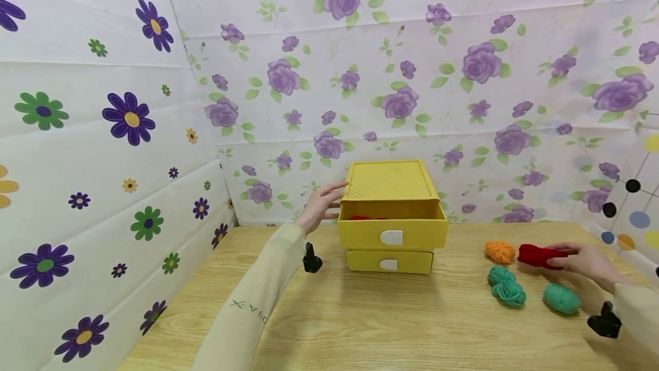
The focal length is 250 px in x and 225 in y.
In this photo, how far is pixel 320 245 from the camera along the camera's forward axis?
27.59 inches

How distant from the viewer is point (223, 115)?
65.6cm

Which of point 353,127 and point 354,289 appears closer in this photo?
point 354,289

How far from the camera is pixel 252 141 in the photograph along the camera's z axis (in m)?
0.691

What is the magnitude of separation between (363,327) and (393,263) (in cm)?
15.5

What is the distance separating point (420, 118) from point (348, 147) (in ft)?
0.655

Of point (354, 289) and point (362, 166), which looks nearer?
point (354, 289)

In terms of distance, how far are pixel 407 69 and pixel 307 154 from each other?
13.25 inches

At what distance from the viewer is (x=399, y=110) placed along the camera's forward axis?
62.6 centimetres

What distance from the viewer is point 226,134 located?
0.679m

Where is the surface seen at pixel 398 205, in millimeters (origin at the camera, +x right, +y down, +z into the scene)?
(146, 46, 556)

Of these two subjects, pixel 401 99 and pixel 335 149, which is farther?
pixel 335 149

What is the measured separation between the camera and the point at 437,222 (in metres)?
0.424

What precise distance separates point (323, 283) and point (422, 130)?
0.479 metres

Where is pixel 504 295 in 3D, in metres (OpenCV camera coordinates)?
(0.328, 0.229, 0.479)

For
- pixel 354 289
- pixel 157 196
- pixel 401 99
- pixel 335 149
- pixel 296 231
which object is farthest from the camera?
pixel 335 149

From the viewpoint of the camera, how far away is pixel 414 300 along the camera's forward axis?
51.4 centimetres

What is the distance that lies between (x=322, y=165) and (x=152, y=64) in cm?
44.0

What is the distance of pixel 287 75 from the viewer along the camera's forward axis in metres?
0.617

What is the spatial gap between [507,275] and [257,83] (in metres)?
0.727

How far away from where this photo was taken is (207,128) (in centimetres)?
65.0

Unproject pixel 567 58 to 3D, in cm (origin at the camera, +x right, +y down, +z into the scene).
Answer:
(50.5, -30.3, 53.9)

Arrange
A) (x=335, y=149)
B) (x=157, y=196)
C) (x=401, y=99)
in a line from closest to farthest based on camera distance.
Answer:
(x=157, y=196) → (x=401, y=99) → (x=335, y=149)
